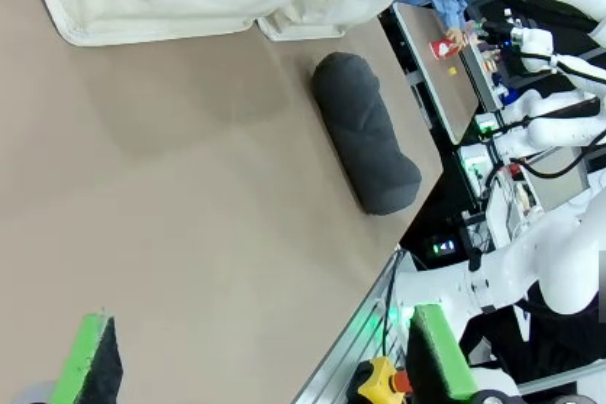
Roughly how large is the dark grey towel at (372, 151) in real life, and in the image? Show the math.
True size ≈ 21.0 cm
Edges: (329, 55), (399, 210)
Apparent size = sqrt((399 - 329)^2 + (210 - 55)^2) = 170 px
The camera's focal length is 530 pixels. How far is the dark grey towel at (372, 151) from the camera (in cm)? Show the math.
Depth = focal length * true size / apparent size = 530 * 21.0 / 170 = 65.5 cm
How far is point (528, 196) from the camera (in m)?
2.785
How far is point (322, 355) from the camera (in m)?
0.472
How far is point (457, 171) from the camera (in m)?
1.939
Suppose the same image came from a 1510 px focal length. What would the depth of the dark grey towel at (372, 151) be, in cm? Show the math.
Depth = focal length * true size / apparent size = 1510 * 21.0 / 170 = 186.5 cm
